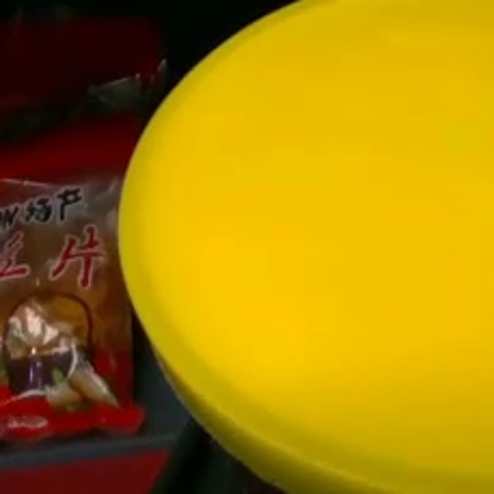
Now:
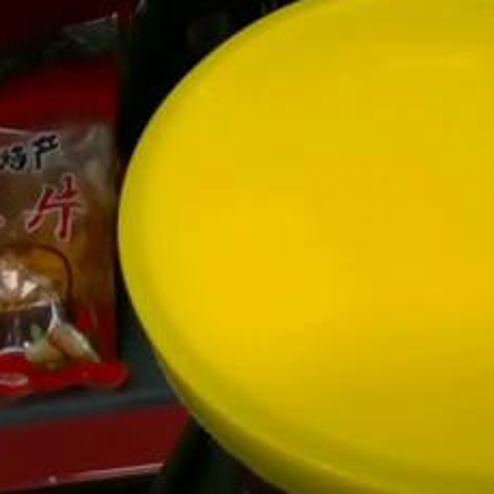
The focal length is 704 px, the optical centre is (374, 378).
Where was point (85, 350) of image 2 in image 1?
[103, 394]
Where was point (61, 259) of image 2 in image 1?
[82, 307]
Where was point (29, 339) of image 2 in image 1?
[50, 383]
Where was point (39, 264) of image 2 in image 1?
[62, 311]
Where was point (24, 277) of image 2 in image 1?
[47, 323]
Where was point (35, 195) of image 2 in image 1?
[59, 245]
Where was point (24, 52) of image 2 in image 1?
[50, 109]
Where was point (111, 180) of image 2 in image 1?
hidden
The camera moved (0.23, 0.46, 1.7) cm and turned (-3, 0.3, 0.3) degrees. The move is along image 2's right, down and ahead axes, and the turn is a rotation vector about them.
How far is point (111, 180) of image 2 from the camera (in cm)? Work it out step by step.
Match in image 1: hidden, so can't triangulate
Depth: about 48.2 cm
